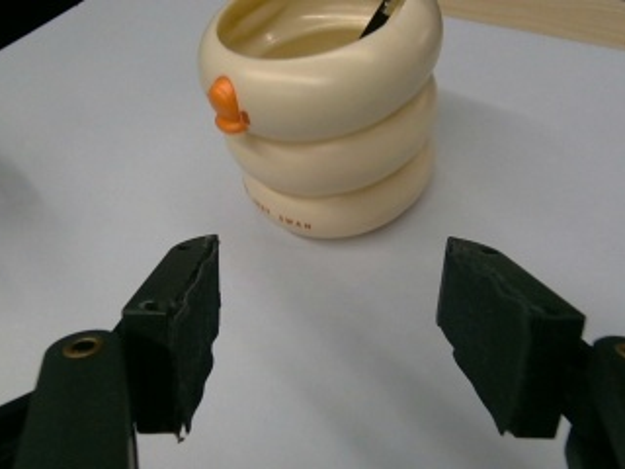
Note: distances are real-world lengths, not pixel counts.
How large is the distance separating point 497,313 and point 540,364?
1.1cm

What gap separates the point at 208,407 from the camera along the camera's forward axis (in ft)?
0.593

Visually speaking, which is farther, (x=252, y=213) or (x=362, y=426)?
(x=252, y=213)

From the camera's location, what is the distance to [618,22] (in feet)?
1.057

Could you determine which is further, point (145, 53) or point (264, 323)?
point (145, 53)

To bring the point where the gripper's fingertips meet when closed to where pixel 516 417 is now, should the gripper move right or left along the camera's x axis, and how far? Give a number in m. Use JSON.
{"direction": "right", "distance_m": 0.033}

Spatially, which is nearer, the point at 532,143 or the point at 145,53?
the point at 532,143

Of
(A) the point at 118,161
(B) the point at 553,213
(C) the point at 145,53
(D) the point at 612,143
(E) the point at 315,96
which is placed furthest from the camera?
(C) the point at 145,53

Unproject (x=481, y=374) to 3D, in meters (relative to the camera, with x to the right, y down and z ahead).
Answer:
(0.033, 0.027, 0.085)

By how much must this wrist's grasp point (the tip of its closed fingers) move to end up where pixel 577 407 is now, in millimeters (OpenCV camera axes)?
(40, 21, -43)

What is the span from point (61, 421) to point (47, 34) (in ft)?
1.808

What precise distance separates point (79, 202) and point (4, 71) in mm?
268

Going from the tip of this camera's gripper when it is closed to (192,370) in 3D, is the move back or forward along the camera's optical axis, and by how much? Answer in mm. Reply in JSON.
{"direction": "back", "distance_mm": 36}

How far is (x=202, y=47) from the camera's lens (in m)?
0.174

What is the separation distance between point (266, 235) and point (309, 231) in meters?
0.030

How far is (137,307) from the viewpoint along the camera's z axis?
2.70 inches

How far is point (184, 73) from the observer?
347 millimetres

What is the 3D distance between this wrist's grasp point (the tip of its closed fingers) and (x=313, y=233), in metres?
0.098

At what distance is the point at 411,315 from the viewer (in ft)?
0.619

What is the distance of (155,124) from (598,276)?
28.9cm

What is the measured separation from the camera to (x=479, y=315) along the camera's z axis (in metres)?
0.085

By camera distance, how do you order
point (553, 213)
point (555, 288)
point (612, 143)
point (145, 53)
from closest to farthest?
point (555, 288)
point (553, 213)
point (612, 143)
point (145, 53)

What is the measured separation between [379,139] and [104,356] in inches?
5.48

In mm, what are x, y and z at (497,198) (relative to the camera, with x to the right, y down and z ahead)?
(92, -18, 217)

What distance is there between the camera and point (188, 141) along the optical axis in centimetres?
29.2

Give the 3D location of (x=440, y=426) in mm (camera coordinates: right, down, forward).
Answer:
(47, 72, 161)

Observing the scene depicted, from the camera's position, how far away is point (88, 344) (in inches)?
2.59
